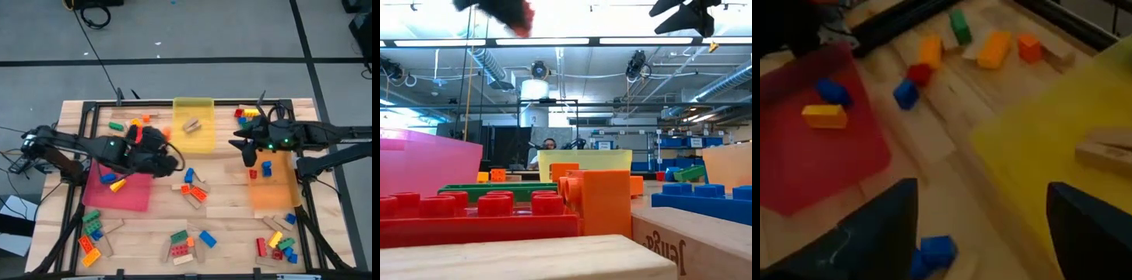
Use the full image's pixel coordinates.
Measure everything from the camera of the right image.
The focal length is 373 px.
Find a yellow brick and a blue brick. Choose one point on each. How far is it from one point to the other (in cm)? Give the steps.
Yellow brick: at (824, 118), depth ≈ 55.6 cm
Blue brick: at (831, 94), depth ≈ 57.8 cm
Offset in the image plane ≈ 3.8 cm
Depth offset = 57.8 − 55.6 = 2.2 cm
Total distance = √(offset in the image plane² + depth offset²) = √(3.8² + 2.2²) = 4.4 cm
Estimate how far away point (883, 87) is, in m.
0.615
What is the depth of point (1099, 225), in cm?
7.6
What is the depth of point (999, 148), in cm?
46.7
